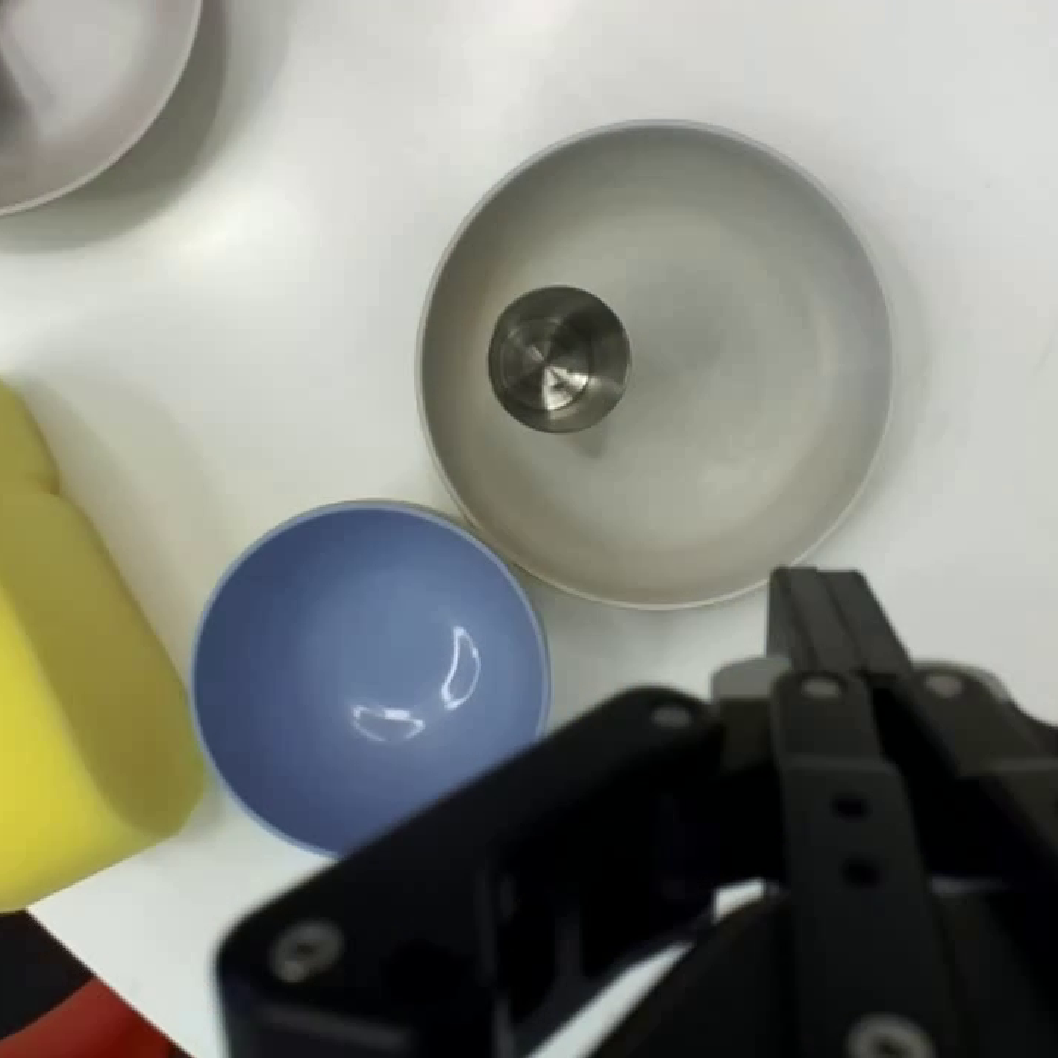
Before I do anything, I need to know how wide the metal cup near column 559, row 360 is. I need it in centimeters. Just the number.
6.0

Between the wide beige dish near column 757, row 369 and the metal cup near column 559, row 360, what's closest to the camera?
metal cup

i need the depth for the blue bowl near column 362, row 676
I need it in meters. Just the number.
0.513

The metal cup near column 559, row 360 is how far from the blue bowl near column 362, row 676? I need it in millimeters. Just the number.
183

